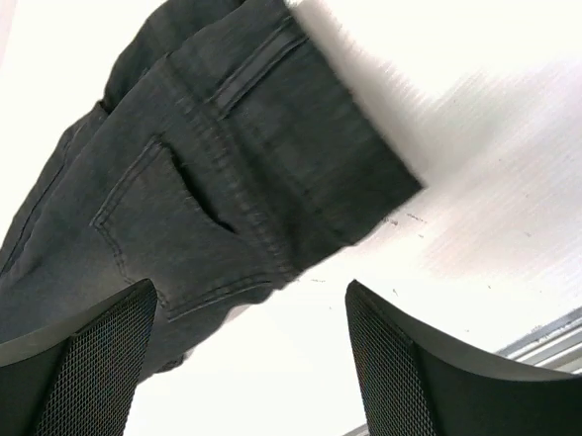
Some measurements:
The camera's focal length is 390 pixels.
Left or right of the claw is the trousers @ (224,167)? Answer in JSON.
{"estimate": "left"}

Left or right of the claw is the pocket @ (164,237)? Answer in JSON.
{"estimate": "left"}

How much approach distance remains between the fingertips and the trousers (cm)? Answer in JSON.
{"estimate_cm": 9.4}

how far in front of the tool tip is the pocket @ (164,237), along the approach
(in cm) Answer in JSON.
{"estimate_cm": 9.0}

